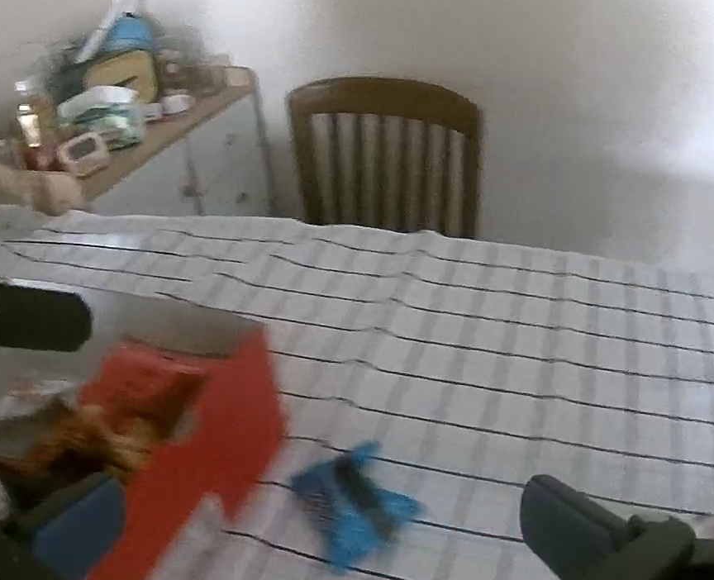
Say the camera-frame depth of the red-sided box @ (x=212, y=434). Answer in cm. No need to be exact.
It's 36 centimeters away.
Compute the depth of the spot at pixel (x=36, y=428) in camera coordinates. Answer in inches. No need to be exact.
Roughly 16 inches.
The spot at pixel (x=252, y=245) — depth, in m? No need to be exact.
0.71 meters.
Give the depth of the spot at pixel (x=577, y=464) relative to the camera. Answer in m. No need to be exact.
Around 0.41 meters.
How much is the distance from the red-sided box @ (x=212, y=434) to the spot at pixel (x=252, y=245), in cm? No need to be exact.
Around 38 centimeters, point to point.
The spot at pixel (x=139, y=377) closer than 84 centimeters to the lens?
Yes.
